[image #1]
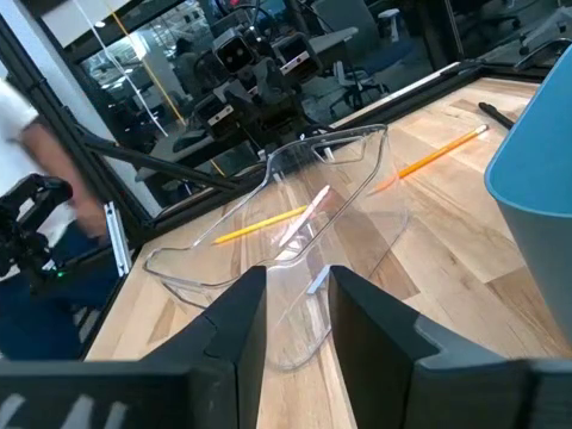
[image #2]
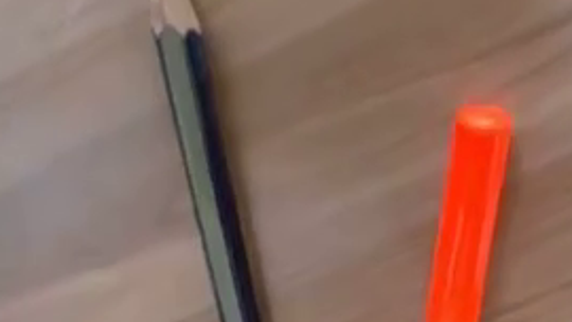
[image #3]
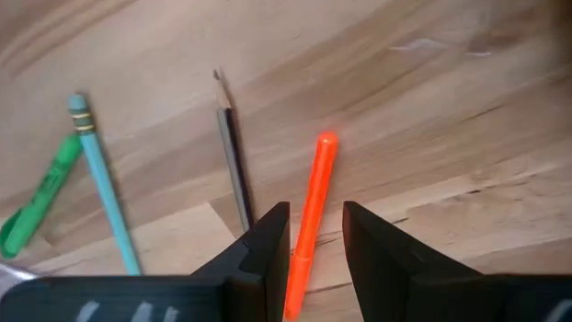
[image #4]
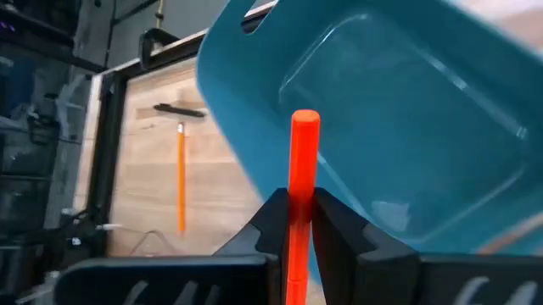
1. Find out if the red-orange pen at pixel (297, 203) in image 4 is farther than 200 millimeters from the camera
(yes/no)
No.
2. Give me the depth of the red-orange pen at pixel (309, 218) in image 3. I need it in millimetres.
Its depth is about 159 millimeters.
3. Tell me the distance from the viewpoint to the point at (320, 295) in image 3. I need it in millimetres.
202 millimeters or so.
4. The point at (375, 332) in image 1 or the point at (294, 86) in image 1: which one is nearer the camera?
Should be the point at (375, 332) in image 1.
